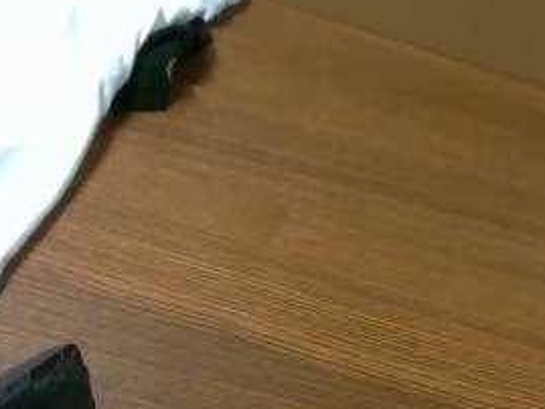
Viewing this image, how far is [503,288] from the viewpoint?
1.194 feet

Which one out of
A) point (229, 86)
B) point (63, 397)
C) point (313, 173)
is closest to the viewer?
point (63, 397)

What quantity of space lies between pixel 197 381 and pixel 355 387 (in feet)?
0.223

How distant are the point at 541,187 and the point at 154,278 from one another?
27.7 centimetres

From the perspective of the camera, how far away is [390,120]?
0.485 metres

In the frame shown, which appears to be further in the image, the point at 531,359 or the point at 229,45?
the point at 229,45

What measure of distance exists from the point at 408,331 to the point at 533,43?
0.357 m

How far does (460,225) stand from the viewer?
0.401m

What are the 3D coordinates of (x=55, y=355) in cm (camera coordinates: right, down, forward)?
(-2.8, 2.0, 9.8)

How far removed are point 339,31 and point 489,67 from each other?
0.480 feet

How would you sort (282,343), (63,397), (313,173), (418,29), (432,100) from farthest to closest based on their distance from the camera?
(418,29)
(432,100)
(313,173)
(282,343)
(63,397)

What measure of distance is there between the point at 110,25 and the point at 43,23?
0.038 meters

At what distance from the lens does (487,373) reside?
31.5 centimetres

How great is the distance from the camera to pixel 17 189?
36.0cm

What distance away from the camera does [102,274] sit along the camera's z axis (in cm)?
33.2

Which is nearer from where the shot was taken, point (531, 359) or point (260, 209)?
point (531, 359)

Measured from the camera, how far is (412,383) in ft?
1.004

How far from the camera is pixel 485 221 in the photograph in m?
0.408

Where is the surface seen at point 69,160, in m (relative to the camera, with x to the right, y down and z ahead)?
(-0.105, -0.024, 0.379)

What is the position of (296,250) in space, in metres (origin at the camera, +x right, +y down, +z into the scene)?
(0.014, 0.024, 0.363)

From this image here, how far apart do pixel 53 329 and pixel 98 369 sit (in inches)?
1.12

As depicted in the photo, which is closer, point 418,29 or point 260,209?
point 260,209

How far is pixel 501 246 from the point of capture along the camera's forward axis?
1.289ft
